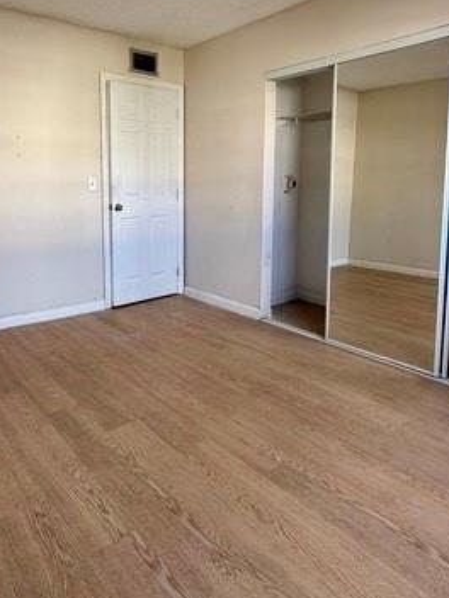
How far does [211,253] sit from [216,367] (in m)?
1.60

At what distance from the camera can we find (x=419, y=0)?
2568 millimetres

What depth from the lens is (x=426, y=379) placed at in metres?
3.04

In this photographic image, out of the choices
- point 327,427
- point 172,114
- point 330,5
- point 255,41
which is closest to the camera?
point 327,427

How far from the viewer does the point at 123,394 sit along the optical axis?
8.71 feet

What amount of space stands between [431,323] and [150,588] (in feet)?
8.37

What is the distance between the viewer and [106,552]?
5.32 ft

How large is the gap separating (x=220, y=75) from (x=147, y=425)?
316 centimetres

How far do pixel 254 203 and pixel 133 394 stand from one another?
79.7 inches

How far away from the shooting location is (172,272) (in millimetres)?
4676

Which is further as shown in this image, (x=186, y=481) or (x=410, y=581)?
(x=186, y=481)

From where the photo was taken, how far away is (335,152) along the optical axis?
331cm

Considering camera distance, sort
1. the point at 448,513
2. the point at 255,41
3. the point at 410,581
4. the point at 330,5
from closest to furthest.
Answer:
1. the point at 410,581
2. the point at 448,513
3. the point at 330,5
4. the point at 255,41

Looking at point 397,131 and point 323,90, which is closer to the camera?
point 397,131

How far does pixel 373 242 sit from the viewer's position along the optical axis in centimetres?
359

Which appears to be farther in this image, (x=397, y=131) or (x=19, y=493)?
(x=397, y=131)

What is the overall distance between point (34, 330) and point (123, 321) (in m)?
0.75

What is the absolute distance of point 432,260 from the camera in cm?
309

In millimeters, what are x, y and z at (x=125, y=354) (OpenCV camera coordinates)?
(-739, 371, 3212)

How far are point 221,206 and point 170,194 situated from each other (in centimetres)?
62

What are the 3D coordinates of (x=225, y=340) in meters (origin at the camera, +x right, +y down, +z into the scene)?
(-0.02, 0.29, 3.56)

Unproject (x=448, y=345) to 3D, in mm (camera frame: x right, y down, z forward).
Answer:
(1375, 249, 3014)

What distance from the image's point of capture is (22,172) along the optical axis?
337cm
